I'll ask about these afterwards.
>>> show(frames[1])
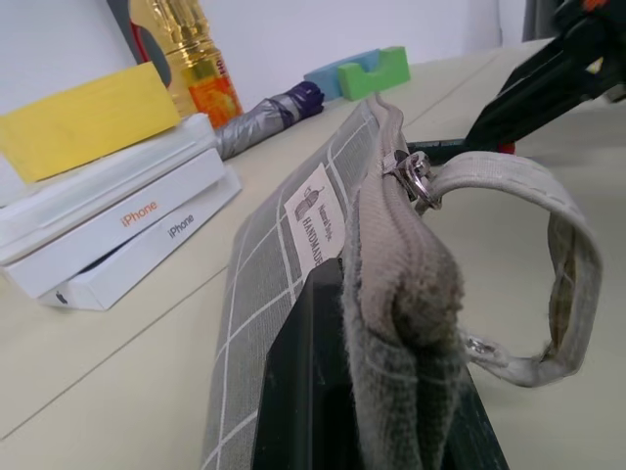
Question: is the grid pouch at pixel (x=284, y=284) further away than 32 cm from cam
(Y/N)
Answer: N

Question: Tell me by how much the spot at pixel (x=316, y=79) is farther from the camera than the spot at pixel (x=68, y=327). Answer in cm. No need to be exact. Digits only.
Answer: 37

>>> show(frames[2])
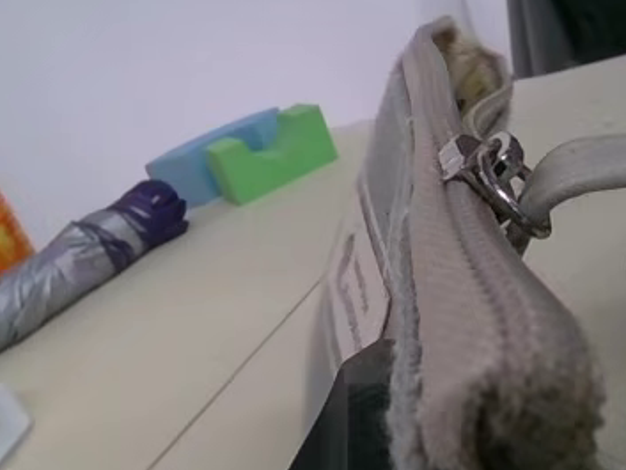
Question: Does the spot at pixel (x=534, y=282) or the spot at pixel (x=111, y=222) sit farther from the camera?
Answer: spot at pixel (x=111, y=222)

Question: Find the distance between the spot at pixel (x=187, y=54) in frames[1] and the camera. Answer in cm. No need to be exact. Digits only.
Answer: 52

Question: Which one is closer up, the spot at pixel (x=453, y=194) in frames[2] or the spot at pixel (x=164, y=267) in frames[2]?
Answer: spot at pixel (x=453, y=194) in frames[2]

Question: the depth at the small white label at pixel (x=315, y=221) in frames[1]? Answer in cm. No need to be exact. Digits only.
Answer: 15

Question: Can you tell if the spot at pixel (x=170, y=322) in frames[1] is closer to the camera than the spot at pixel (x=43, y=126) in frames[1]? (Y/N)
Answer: Y

